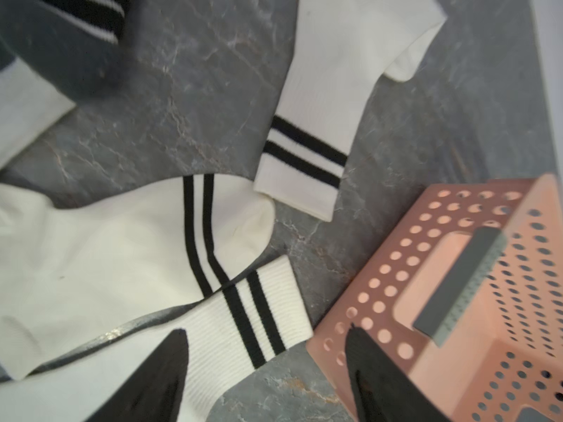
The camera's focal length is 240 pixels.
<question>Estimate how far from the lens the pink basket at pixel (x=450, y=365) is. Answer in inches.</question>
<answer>12.6 inches</answer>
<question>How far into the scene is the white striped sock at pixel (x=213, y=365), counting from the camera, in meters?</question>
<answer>0.170 meters</answer>
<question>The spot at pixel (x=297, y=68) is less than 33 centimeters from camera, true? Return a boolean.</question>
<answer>true</answer>
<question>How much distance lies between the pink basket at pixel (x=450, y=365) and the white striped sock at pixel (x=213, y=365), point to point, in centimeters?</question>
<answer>31.0 centimeters</answer>
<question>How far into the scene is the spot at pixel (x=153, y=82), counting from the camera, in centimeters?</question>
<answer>13.1 centimeters</answer>
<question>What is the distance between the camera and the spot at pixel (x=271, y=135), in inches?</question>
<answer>6.5 inches</answer>
